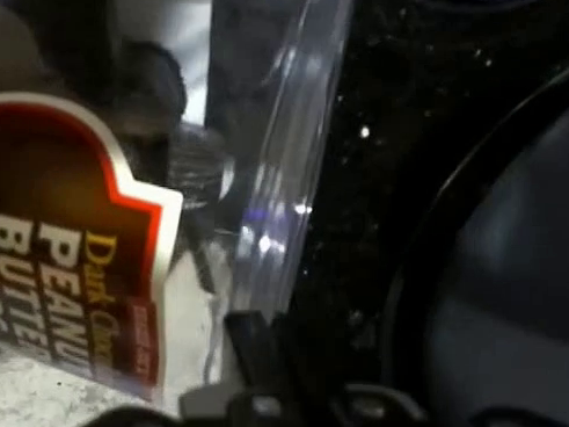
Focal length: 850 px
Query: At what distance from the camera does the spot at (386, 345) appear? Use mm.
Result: About 391 mm.
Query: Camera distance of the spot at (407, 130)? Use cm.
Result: About 33.5 cm.
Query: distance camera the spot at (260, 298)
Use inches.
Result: About 6.7 in.
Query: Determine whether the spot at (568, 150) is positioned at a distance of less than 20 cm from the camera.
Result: Nope.
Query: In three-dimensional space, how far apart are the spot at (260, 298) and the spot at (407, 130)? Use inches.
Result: About 7.1 in.
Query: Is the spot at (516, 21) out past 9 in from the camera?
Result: Yep.
